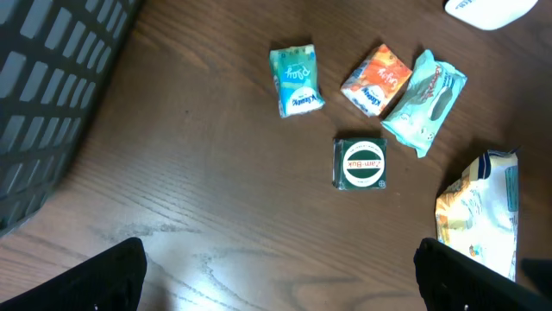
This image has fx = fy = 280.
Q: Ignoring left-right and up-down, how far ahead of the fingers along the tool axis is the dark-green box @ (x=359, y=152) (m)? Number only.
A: 0.237
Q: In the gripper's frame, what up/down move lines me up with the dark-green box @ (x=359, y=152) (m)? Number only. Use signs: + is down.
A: 0.073
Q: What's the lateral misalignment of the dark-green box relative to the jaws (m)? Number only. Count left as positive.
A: -0.098
